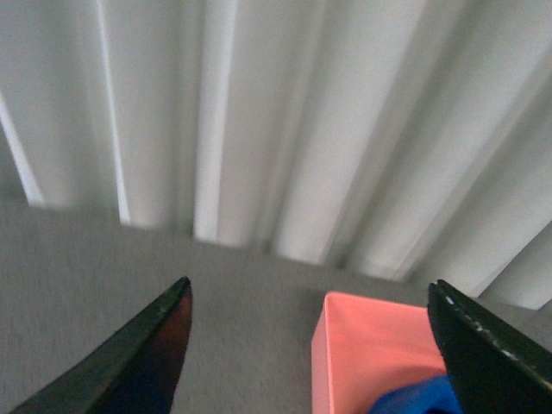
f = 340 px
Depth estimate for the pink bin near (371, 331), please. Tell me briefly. Maybe 51.0 cm.
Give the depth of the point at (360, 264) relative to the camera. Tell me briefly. The point at (360, 264) sits about 66.0 cm away.
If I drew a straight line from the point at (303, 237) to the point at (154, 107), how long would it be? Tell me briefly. Roughly 31.7 cm.
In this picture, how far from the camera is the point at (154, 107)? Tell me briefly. Approximately 47.7 cm.
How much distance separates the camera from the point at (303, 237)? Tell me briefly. Estimated at 60.8 cm.
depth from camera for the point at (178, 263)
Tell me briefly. About 58.0 cm from the camera.
